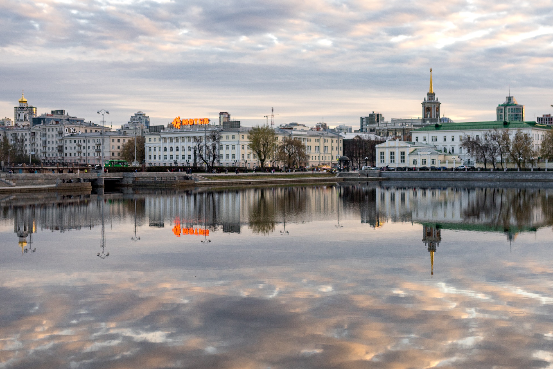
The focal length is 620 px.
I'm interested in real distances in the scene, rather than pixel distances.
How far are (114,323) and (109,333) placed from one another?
0.79 meters

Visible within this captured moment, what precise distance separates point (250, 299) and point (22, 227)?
2416cm

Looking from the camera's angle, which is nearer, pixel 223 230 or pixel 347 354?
pixel 347 354

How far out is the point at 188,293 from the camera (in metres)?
17.7

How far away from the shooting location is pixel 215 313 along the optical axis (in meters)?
15.3

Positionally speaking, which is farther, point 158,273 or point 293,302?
point 158,273

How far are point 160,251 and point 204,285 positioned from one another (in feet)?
26.5

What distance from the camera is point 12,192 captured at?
244 feet

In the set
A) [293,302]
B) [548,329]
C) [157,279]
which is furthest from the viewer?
[157,279]

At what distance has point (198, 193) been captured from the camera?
7804cm

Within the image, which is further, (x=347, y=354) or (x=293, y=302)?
(x=293, y=302)

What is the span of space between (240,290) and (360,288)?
348 cm

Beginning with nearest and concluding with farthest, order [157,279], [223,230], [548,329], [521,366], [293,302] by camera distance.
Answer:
[521,366]
[548,329]
[293,302]
[157,279]
[223,230]

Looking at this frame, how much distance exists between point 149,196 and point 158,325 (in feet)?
192

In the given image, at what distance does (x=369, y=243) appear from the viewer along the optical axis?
2814cm

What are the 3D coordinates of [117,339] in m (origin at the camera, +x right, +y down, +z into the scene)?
(-3.35, 3.27, 13.37)

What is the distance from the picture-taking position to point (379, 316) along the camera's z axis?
48.7 ft

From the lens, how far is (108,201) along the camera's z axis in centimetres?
6435

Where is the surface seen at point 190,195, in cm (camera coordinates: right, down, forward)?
(-1016, 128, 7362)

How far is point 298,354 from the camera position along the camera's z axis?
40.4 ft

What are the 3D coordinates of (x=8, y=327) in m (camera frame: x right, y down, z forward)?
(-6.09, 3.24, 14.52)

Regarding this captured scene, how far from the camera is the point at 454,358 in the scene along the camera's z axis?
11.9m

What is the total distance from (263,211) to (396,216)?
10648 millimetres
